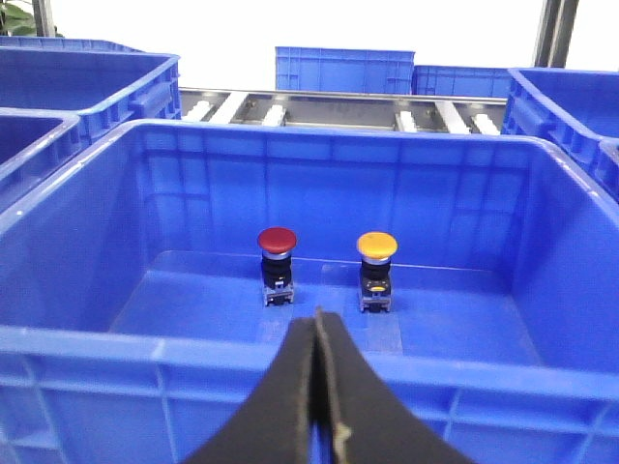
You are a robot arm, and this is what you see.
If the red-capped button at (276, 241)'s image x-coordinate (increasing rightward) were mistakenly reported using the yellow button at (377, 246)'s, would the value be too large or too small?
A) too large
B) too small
A)
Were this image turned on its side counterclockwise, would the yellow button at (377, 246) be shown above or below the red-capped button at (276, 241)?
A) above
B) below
A)
